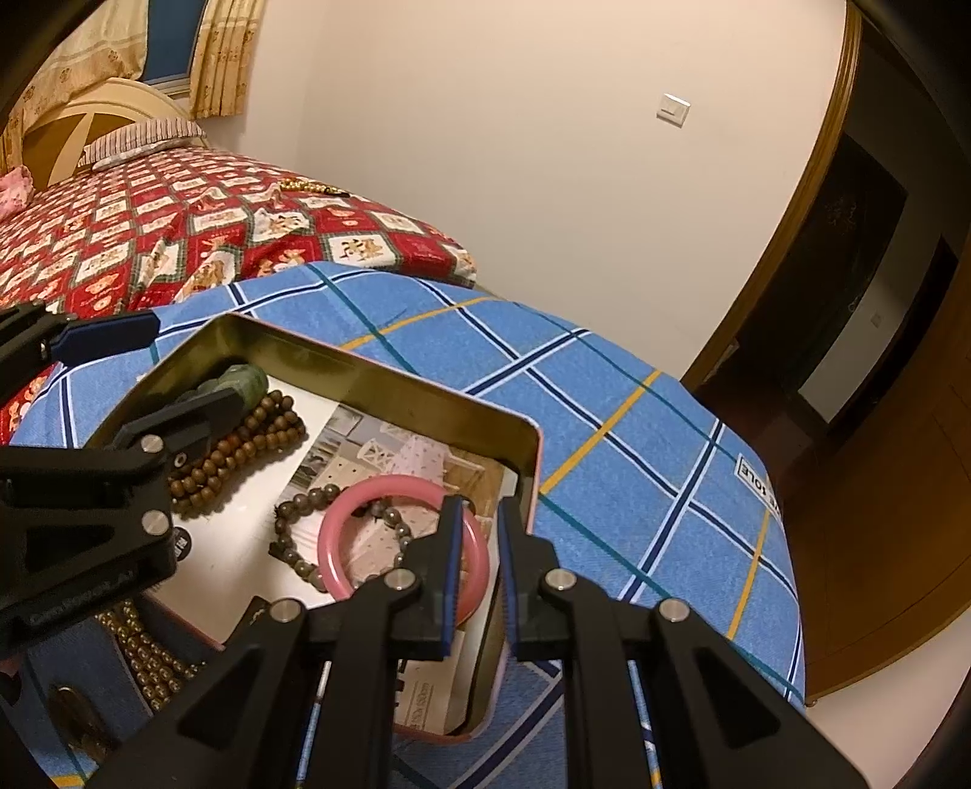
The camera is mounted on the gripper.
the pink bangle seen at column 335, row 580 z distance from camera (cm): 13.1
